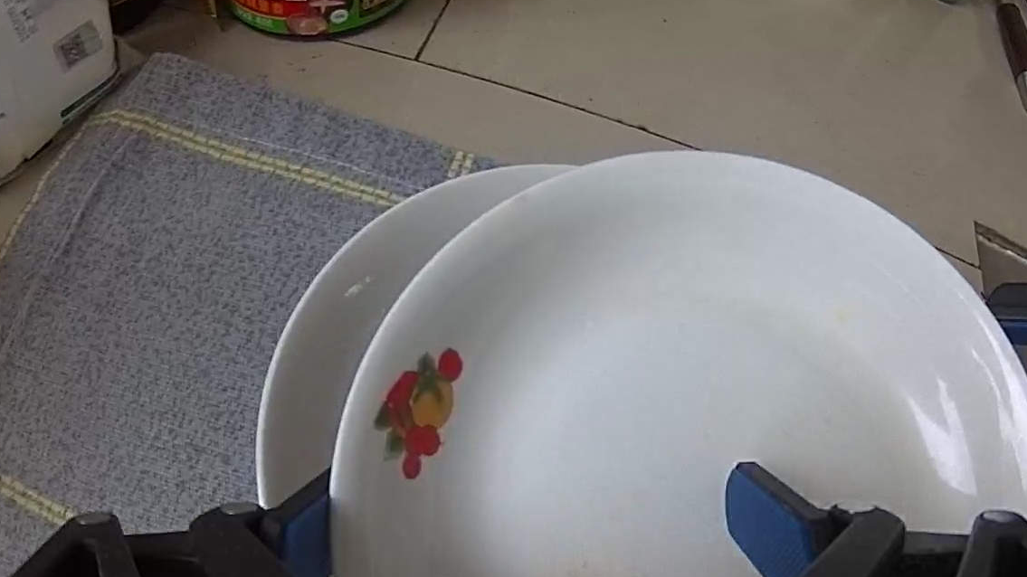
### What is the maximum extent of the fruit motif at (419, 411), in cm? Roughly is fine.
Around 2cm, longest side.

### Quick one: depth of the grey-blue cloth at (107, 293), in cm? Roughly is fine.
I'd say 20cm.

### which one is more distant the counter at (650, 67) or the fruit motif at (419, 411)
The counter is farther.

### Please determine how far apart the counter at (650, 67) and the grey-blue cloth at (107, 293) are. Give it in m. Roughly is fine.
Looks like 0.25m.

